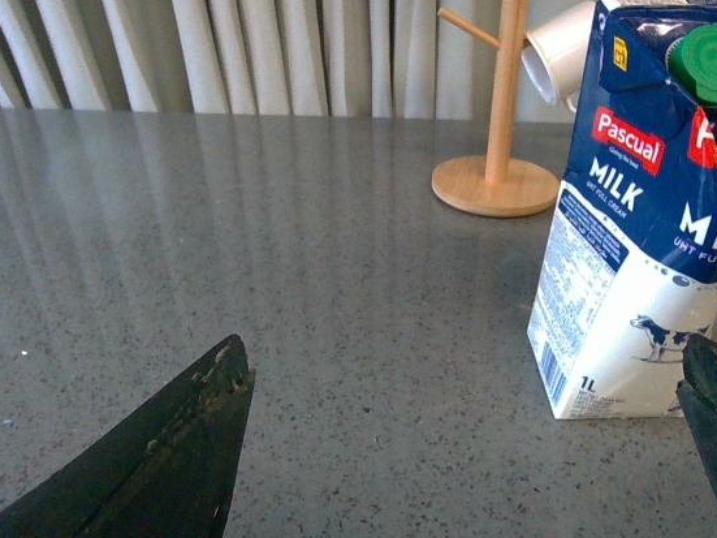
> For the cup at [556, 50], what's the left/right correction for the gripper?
Right: 114 millimeters.
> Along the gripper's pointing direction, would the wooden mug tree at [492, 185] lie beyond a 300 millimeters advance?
Yep.
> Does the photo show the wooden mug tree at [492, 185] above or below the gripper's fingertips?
Above.
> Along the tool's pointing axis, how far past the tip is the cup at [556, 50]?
373 millimeters.
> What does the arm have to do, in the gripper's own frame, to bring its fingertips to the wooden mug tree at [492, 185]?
Right: 73 millimeters, then down: 145 millimeters, then forward: 385 millimeters.
